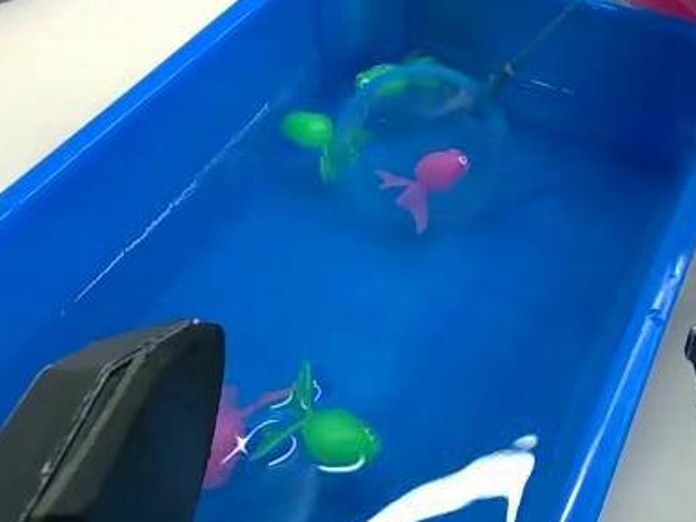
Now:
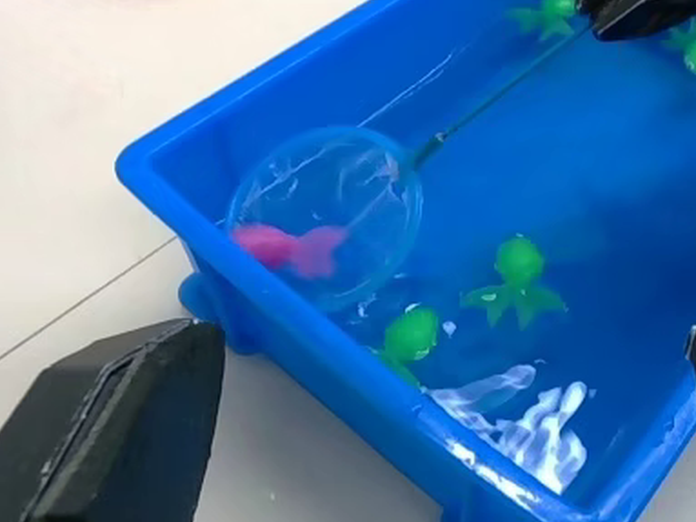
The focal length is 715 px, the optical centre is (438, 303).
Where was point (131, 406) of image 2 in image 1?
on the gripper
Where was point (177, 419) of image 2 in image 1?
on the gripper
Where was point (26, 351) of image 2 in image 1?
out of view
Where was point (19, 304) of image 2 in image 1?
out of view
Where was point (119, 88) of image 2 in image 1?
out of view
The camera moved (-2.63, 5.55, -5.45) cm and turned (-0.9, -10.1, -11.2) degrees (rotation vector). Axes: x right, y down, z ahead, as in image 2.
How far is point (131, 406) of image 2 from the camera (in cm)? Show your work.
In image 1: it moves with the camera, so can't triangulate
Depth ≈ 6.7 cm
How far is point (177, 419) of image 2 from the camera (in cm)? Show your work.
In image 1: it moves with the camera, so can't triangulate
Depth ≈ 7.8 cm
